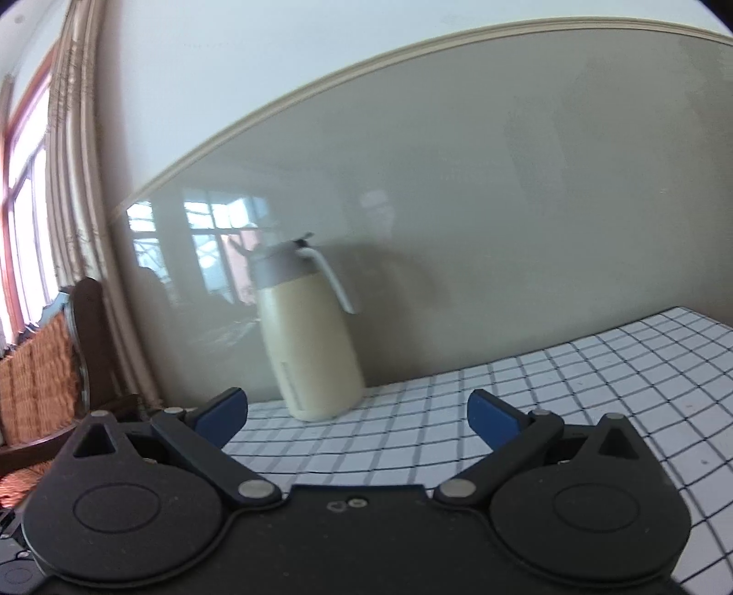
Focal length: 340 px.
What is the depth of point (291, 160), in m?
0.58
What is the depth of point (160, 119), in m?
0.67
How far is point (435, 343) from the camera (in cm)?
57.0
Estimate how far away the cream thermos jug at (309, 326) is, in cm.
50.2
